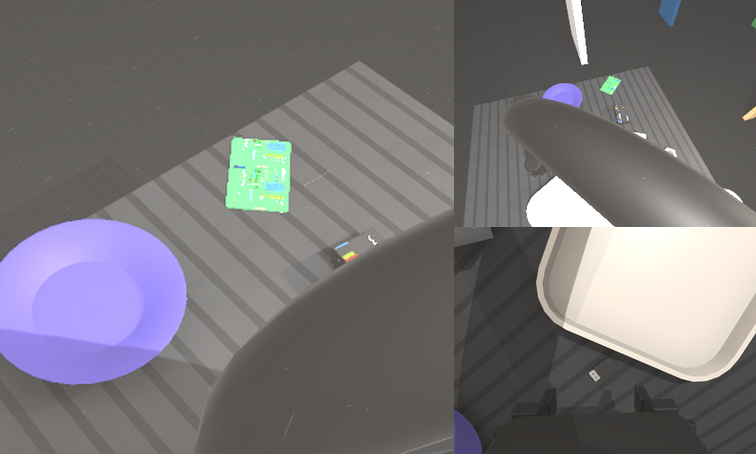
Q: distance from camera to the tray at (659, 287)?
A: 0.221m
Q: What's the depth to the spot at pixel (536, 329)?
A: 0.231m
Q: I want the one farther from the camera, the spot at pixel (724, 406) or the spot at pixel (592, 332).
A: the spot at pixel (724, 406)
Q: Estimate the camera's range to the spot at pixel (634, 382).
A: 0.254m
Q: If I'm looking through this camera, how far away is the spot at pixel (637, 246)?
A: 0.209m
